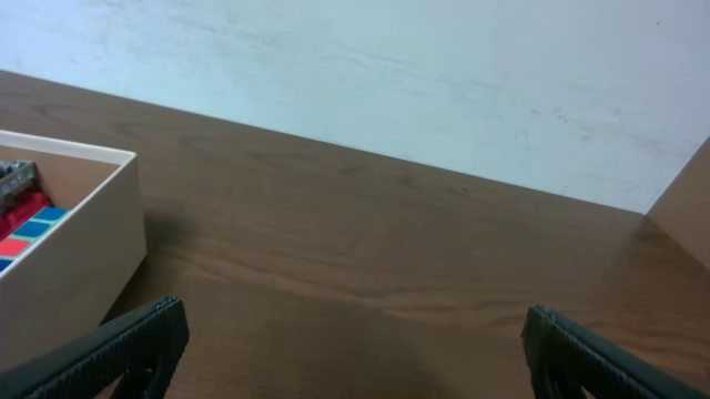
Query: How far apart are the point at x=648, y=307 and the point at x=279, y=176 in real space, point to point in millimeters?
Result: 476 mm
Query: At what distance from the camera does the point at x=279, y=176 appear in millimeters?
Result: 486 mm
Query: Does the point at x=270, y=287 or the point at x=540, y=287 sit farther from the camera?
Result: The point at x=540, y=287
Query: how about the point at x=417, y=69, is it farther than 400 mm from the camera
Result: Yes
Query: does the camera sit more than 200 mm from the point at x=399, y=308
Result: Yes
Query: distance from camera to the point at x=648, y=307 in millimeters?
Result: 415 mm
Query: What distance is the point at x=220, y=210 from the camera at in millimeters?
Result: 397 mm
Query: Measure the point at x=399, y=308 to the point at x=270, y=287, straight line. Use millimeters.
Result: 120 mm
